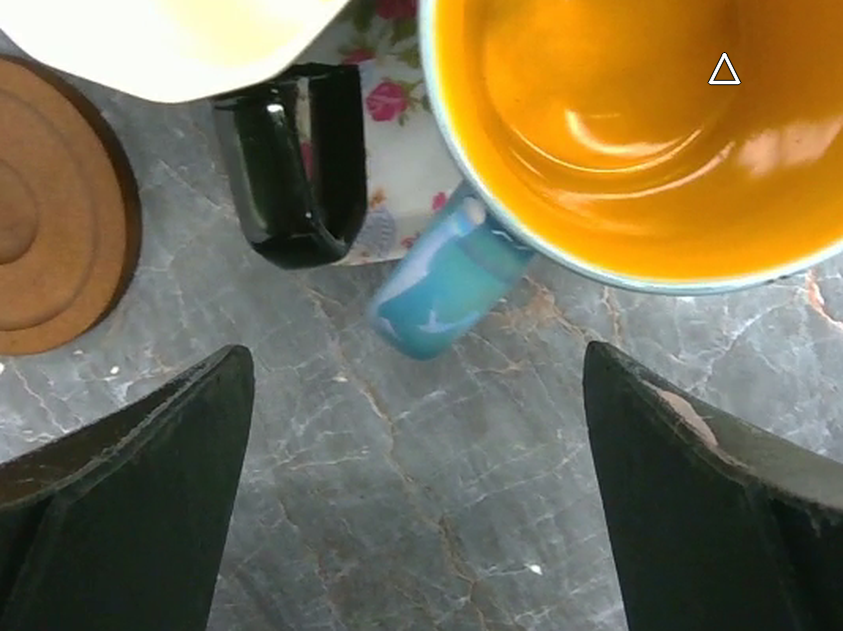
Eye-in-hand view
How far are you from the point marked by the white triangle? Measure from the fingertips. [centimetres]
12.4
